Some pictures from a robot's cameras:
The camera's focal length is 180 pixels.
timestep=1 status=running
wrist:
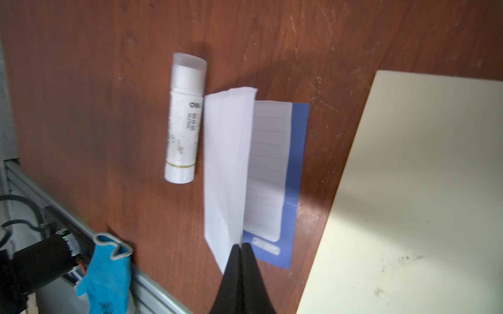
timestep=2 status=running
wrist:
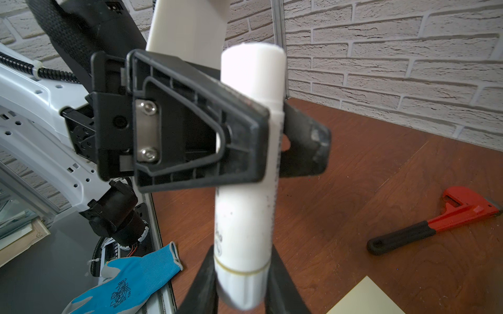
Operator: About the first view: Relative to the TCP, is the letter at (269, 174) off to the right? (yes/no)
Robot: yes
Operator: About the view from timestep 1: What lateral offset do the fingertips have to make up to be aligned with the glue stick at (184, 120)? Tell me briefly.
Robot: Approximately 4.2 cm left.
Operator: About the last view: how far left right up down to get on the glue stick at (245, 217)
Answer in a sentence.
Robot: Slide 0.2 cm right and 4.3 cm up.
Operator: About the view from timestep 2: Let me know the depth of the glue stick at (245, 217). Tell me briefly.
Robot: 5.9 cm or so.
